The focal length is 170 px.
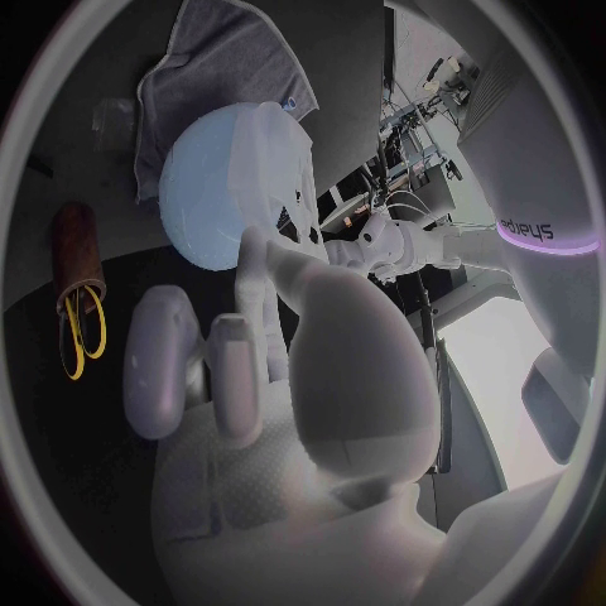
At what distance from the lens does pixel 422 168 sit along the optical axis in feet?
3.257

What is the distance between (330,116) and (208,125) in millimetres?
300

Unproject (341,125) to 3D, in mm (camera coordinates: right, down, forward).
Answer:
(111, -362, 337)

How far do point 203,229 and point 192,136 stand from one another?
8.8cm

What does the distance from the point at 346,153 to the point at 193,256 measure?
54.2 cm

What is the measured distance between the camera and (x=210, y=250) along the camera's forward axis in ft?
0.634

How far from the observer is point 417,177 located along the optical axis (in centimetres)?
102.7

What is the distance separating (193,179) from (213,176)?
0.076 ft

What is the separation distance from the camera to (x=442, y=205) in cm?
97.3

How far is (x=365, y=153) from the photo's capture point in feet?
1.712

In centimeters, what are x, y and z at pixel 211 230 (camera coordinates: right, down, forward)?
(-10.3, -6.8, 18.0)

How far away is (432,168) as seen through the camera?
0.949m

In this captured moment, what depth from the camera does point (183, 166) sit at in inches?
5.37

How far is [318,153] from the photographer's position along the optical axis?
415mm

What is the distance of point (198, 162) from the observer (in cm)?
13.9

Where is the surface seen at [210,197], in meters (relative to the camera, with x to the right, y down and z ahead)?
(-0.097, -0.093, 0.160)

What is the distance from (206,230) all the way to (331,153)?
45.0 centimetres
